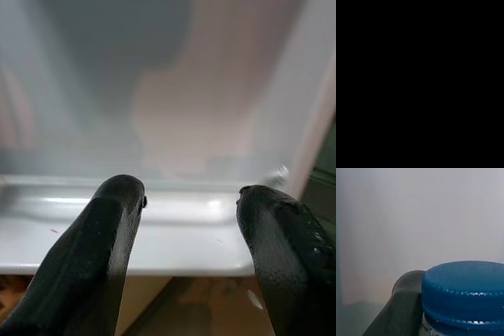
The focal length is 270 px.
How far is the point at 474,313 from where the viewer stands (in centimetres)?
5.8

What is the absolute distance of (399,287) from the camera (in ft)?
0.27

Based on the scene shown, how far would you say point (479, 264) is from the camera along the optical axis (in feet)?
0.27

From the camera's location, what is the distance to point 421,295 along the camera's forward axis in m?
0.07

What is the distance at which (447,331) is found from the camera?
6.2 centimetres

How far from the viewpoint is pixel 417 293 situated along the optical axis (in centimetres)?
7.6
